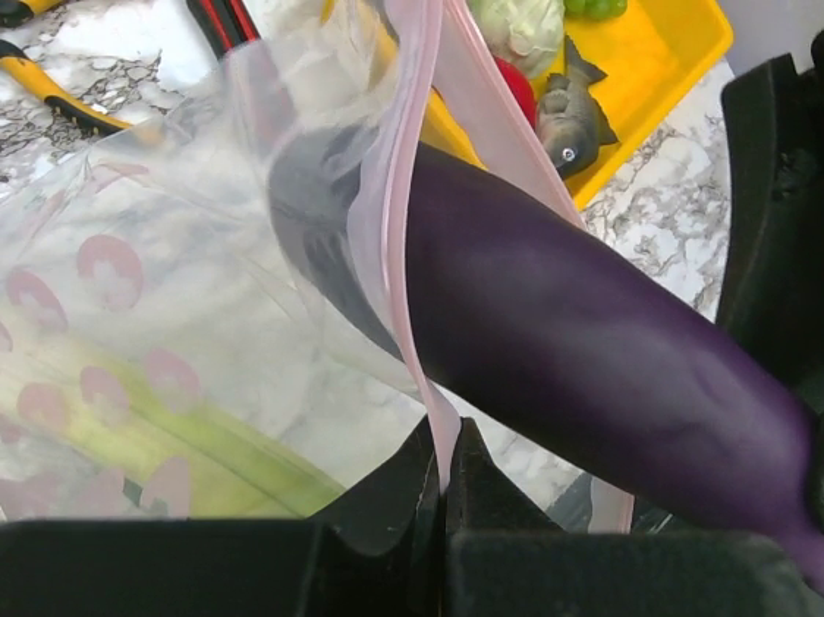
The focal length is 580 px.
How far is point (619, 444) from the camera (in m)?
0.113
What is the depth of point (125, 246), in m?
0.341
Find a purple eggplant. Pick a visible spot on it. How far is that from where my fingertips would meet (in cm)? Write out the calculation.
Where the fingertips would meet: pixel (448, 431), depth ≈ 14.9 cm
Purple eggplant: pixel (538, 326), depth ≈ 10.7 cm
Ahead = object depth − fingertip depth = 10.7 − 14.9 = -4.2 cm
Right of the fingertips ≈ 1.9 cm
Down from the fingertips ≈ -2.5 cm
Distance = √(ahead² + right² + down²) = √((-4.2)² + 1.9² + (-2.5)²) = 5.2 cm
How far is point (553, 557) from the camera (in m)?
0.032
